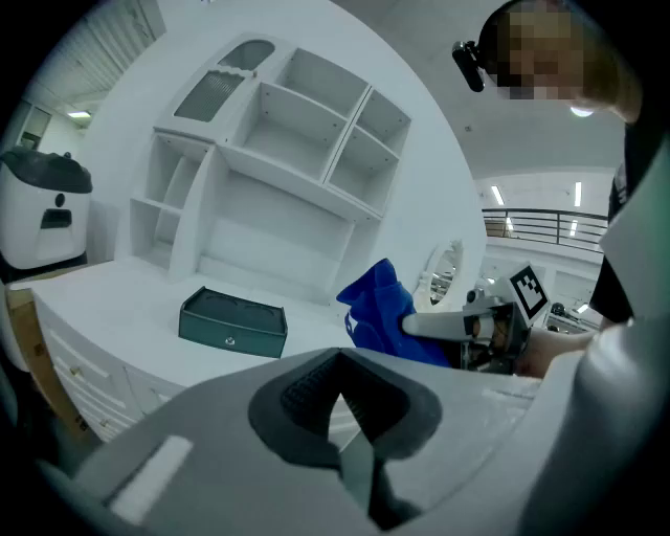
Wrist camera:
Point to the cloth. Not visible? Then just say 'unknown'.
x=382, y=313

